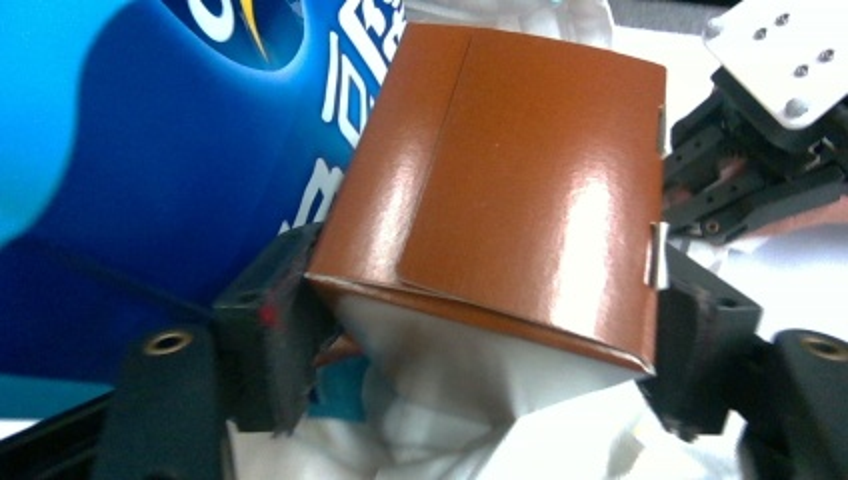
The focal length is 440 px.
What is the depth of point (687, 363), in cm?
7.3
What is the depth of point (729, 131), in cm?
20.4
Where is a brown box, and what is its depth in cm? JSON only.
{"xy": [481, 261], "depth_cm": 6.9}
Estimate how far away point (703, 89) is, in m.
0.313
